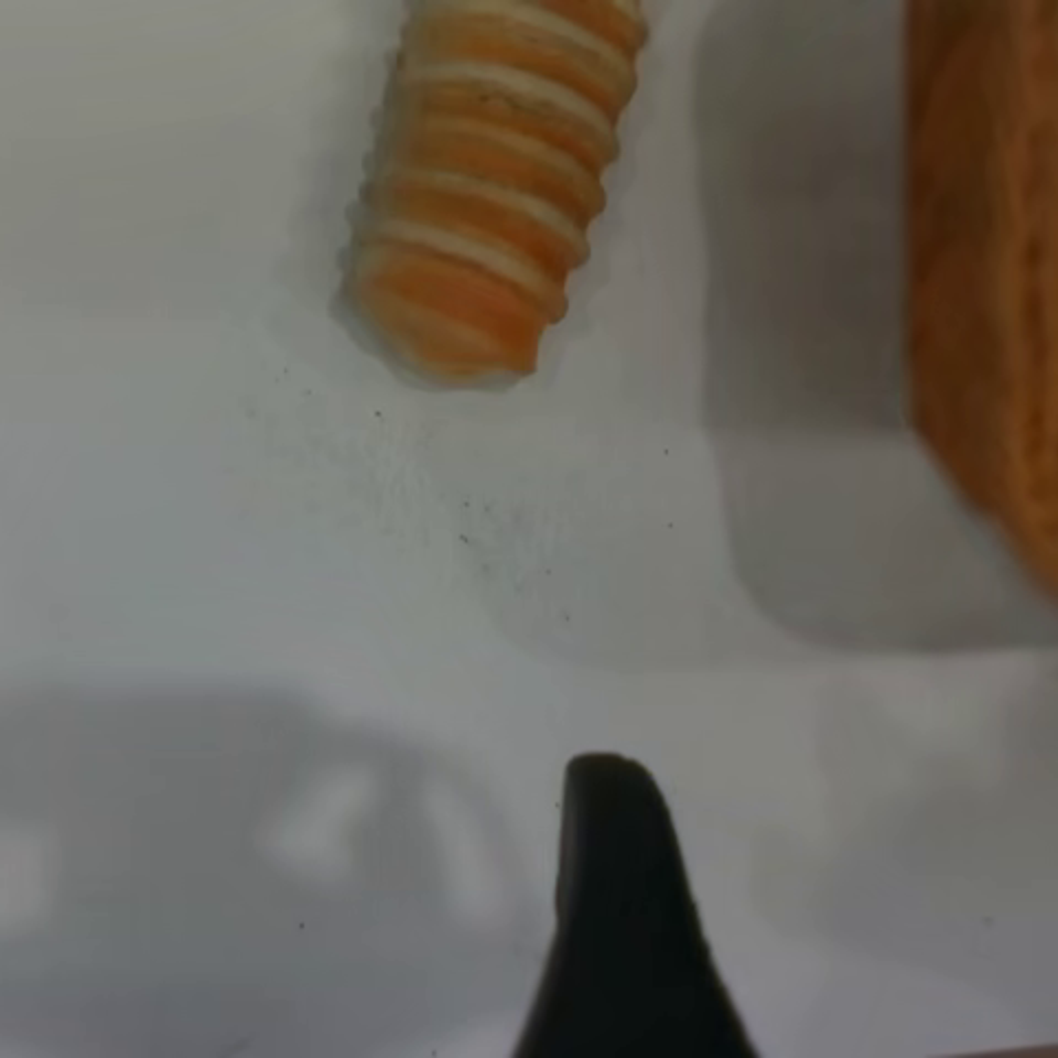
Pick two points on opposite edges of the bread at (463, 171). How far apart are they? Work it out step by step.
Actual span ≈ 5.5 cm
Edges: (376, 149), (602, 206)
Span in the image = √((602 − 376)² + (206 − 149)²) = 233 px
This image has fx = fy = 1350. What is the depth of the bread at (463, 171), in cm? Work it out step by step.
Distance = focal length × actual span ÷ span in the image = 1350 × 5.5 ÷ 233 = 31.9 cm
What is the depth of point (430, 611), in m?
0.344
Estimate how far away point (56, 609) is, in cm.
32.9
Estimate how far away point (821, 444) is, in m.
0.369
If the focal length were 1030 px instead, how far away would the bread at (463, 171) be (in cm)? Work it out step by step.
Distance = focal length × actual span ÷ span in the image = 1030 × 5.5 ÷ 233 = 24.3 cm
